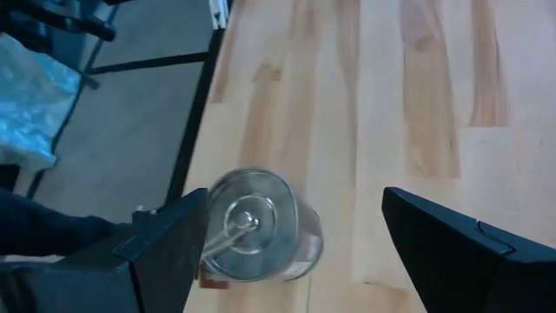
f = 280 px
**Give me the depth of point x=197, y=52.
[A] 2.70 m [B] 0.70 m [C] 1.10 m [D] 1.72 m**
D

**dist point x=137, y=21 to point x=197, y=52?
[A] 1.17 m [B] 0.75 m**
B

**Is it more than 0.2 m from the camera to point x=340, y=66?
[A] No [B] Yes**
B

**Between point x=137, y=21 and point x=109, y=119, which is nearer the lens?
[A] point x=137, y=21 [B] point x=109, y=119**
B

**At what distance from the camera does point x=50, y=156 appear?
[A] 2.90 m [B] 8.36 m [C] 4.92 m [D] 1.71 m**
D

